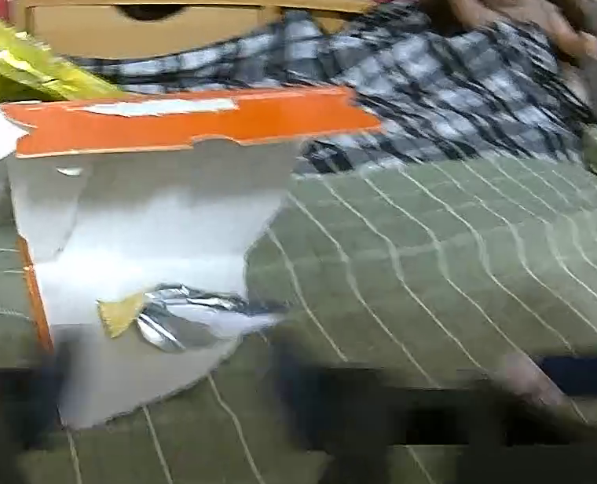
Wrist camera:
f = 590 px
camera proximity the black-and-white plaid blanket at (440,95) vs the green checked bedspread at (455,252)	The green checked bedspread.
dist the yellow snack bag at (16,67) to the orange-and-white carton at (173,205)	118 mm.
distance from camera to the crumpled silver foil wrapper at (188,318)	250 mm.
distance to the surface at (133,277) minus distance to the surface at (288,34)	-329 mm.
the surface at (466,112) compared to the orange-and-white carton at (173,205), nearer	The orange-and-white carton at (173,205).
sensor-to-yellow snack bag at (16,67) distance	270 mm.
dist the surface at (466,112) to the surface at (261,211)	325 mm.
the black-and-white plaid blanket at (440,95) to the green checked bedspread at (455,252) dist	286 mm.
